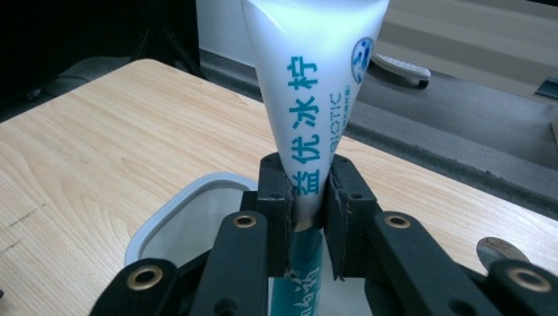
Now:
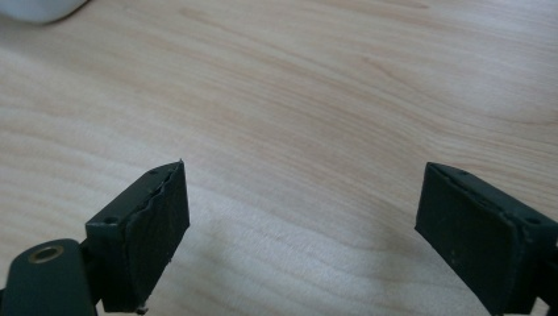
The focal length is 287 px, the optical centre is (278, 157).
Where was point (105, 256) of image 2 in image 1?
on the gripper
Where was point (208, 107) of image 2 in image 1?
out of view
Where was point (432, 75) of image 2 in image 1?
out of view
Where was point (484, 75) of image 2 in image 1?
out of view
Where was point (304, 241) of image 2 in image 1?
out of view
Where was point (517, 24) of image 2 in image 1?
out of view
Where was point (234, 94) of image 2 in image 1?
out of view
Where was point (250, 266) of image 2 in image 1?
out of view
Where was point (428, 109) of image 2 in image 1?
out of view
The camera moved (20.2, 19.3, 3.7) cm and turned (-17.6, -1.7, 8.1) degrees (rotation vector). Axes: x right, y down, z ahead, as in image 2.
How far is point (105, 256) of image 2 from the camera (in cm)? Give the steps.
Same point in image 1: it moves with the camera, so can't triangulate
Depth by eye ≈ 6.0 cm
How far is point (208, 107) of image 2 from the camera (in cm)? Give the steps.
Same point in image 1: out of view, so can't triangulate
Depth by eye ≈ 14.4 cm
